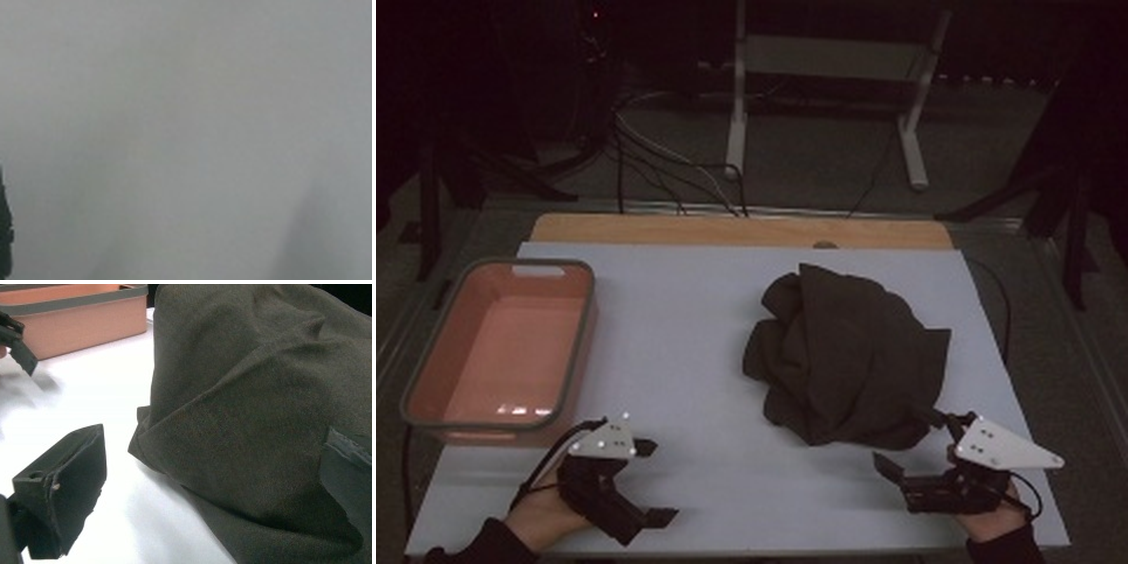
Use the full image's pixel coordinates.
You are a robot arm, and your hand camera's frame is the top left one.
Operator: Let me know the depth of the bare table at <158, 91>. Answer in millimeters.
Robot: 169mm
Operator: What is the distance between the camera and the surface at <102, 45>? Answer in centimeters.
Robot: 17.5cm
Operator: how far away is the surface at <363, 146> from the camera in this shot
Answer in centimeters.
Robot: 17.3cm
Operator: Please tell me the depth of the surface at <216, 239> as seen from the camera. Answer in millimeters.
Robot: 145mm
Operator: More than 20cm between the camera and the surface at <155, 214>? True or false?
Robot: False
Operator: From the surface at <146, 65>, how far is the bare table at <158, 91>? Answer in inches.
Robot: 0.4in
